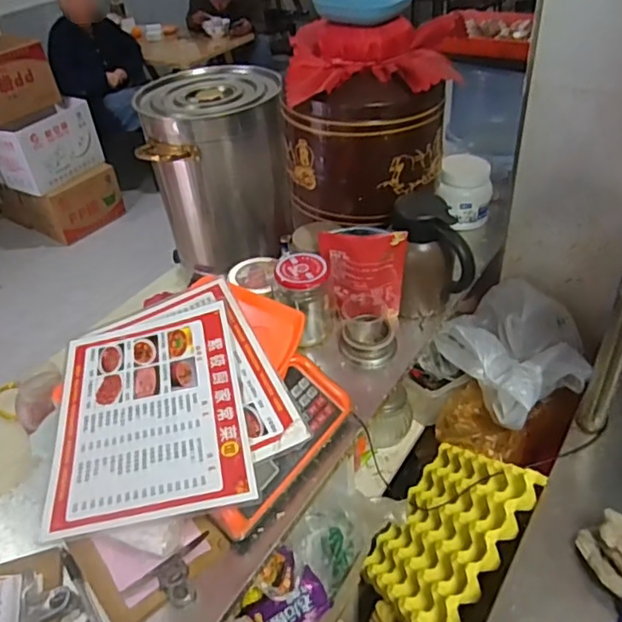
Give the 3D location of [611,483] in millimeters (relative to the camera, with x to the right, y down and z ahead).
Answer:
(424, 243, 838)

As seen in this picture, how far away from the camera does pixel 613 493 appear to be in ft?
2.703

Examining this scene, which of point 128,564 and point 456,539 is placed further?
point 456,539

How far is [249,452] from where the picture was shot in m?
0.634

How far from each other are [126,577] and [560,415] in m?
0.761

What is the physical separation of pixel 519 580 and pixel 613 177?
65.0 cm

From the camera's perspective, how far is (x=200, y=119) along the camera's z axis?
1.353 meters

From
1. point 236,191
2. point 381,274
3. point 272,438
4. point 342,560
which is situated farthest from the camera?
point 236,191

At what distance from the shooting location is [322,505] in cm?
87.0

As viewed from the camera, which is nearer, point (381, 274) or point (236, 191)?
point (381, 274)

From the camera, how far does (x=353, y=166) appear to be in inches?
37.85

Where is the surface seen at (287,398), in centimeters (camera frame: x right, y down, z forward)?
(-2.8, 10.0, 68.3)

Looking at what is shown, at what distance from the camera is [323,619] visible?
30.47 inches

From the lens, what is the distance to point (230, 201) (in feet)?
4.832

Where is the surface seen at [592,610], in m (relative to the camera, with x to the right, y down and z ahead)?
(0.339, 0.360, 0.718)

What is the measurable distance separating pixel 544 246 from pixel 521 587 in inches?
24.90

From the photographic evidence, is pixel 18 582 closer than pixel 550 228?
Yes

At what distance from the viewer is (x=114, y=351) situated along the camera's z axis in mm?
764

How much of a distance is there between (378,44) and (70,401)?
2.143ft

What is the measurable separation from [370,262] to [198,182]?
705mm

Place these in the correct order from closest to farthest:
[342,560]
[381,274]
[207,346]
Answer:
[207,346], [342,560], [381,274]

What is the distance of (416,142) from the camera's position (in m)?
0.945

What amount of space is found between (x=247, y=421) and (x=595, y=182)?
736 mm
